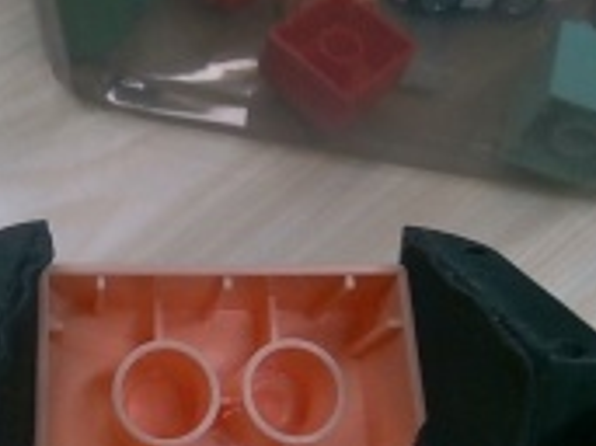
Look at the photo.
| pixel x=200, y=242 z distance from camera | 220 mm. |
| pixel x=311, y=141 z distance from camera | 239 mm. |
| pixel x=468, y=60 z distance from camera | 195 mm. |
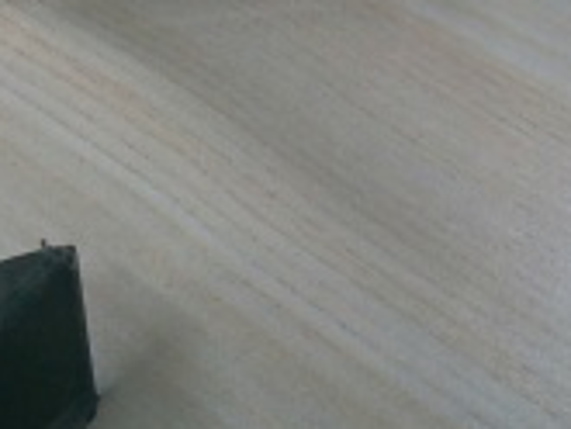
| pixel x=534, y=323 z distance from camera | 99 mm. |
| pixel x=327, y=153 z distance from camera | 115 mm. |
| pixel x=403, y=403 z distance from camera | 97 mm. |
